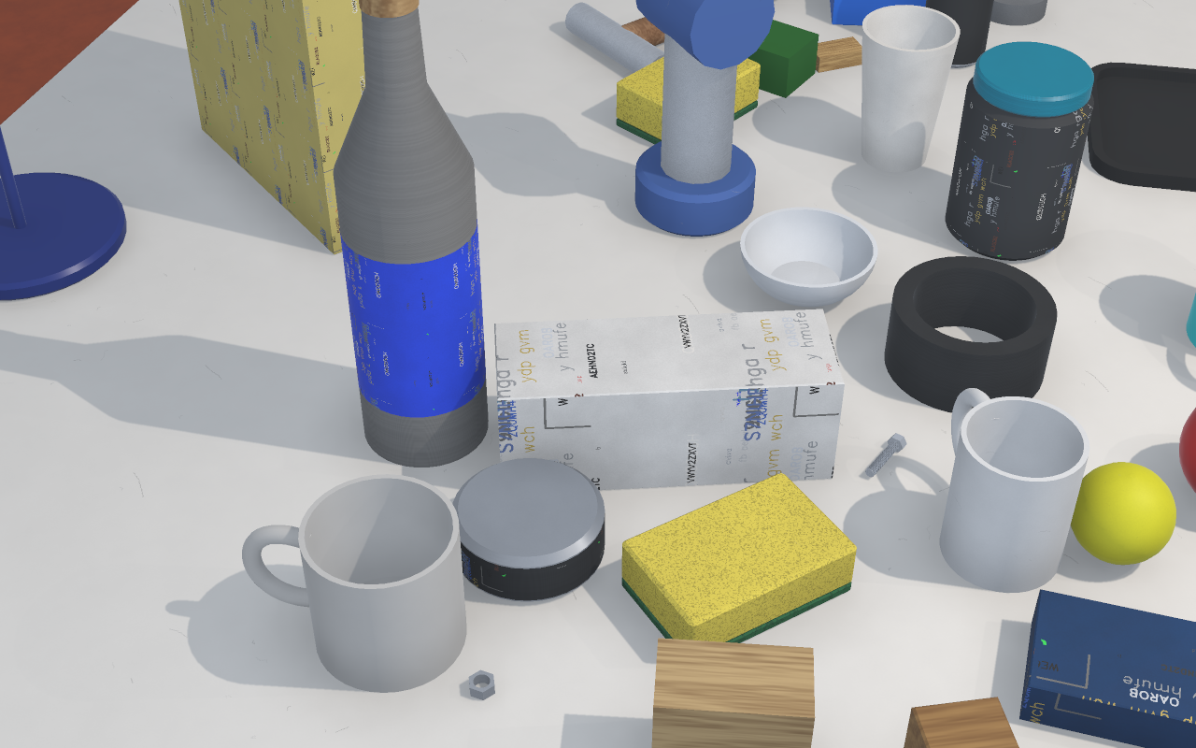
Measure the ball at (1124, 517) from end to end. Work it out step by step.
Actual span: about 5.5 cm
Endpoints: (1112, 563), (1138, 465)
Span in the image = sqrt((1138 - 1112)^2 + (563 - 465)^2) = 101 px
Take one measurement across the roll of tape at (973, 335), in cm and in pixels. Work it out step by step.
Actual span: about 9.7 cm
Endpoints: (888, 323), (1049, 347)
Span in the image = sqrt((1049 - 888)^2 + (347 - 323)^2) = 163 px
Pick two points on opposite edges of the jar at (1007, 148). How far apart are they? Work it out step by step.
Actual span: about 8.0 cm
Endpoints: (958, 140), (1080, 161)
Span in the image = sqrt((1080 - 958)^2 + (161 - 140)^2) = 124 px
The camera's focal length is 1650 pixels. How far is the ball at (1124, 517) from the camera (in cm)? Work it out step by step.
Depth = focal length * actual span / span in the image = 1650 * 5.5 / 101 = 89.9 cm
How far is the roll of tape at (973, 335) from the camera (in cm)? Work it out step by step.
Depth = focal length * actual span / span in the image = 1650 * 9.7 / 163 = 98.2 cm
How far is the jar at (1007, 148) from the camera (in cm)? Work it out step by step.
Depth = focal length * actual span / span in the image = 1650 * 8.0 / 124 = 106.5 cm
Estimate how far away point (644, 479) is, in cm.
96.3
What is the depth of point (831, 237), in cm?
113.1
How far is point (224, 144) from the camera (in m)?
1.240
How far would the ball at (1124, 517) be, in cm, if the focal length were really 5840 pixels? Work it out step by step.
Depth = focal length * actual span / span in the image = 5840 * 5.5 / 101 = 318.0 cm
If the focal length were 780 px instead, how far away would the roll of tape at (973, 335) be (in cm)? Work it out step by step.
Depth = focal length * actual span / span in the image = 780 * 9.7 / 163 = 46.4 cm
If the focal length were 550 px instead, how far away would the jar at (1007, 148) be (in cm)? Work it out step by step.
Depth = focal length * actual span / span in the image = 550 * 8.0 / 124 = 35.5 cm
